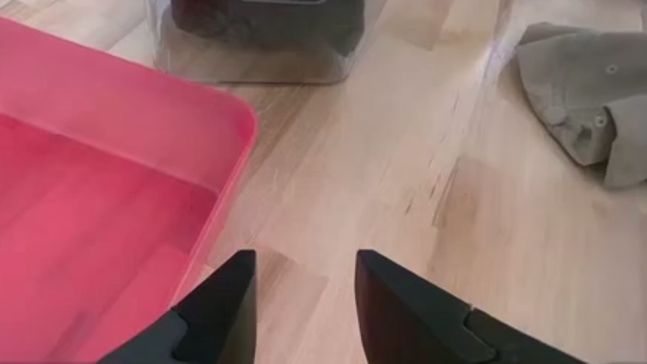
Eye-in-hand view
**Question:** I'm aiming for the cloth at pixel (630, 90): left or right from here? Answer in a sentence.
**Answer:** Horizontally, the cloth at pixel (630, 90) is offset from the gripper to the right.

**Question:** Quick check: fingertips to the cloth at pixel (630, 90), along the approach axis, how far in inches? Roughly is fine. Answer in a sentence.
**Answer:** Along the gripper's pointing direction, the cloth at pixel (630, 90) lies ahead of the fingertips by 10in.

